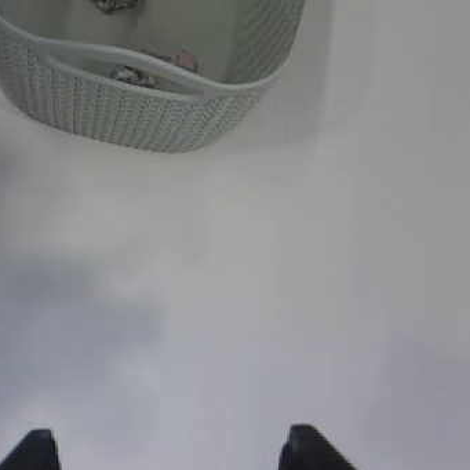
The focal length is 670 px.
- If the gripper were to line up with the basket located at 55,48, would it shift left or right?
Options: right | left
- left
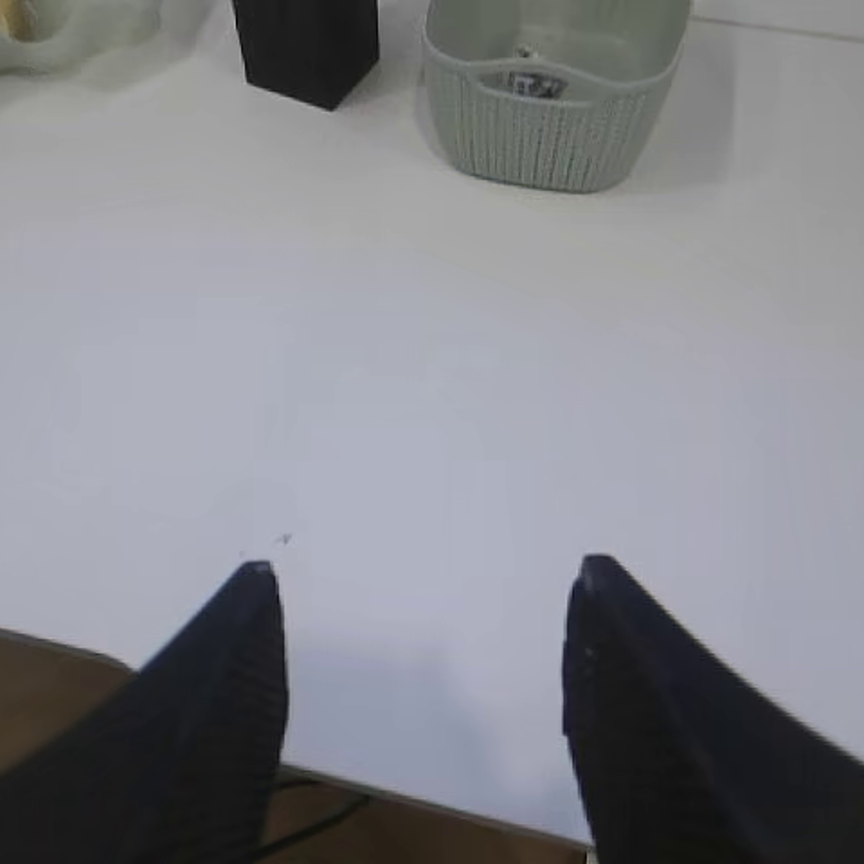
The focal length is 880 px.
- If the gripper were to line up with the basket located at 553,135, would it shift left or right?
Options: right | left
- right
